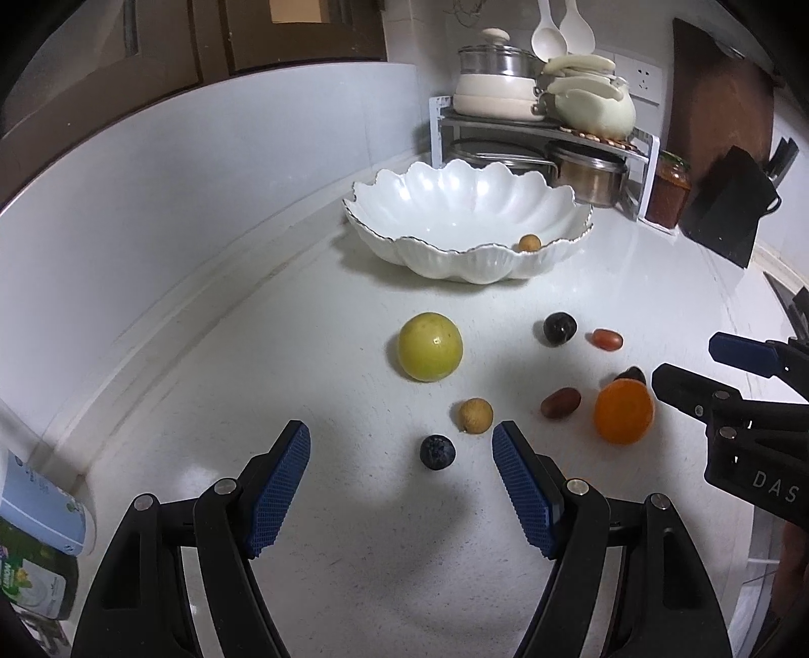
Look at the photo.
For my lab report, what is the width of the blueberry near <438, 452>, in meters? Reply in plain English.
In reality, the blueberry near <438, 452> is 0.022 m wide.

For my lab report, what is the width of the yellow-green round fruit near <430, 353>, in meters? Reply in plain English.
In reality, the yellow-green round fruit near <430, 353> is 0.046 m wide.

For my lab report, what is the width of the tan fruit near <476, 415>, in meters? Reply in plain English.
In reality, the tan fruit near <476, 415> is 0.023 m wide.

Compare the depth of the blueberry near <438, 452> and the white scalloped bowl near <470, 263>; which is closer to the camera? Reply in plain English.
The blueberry near <438, 452> and the white scalloped bowl near <470, 263> differ in depth, and the closer of them is the blueberry.

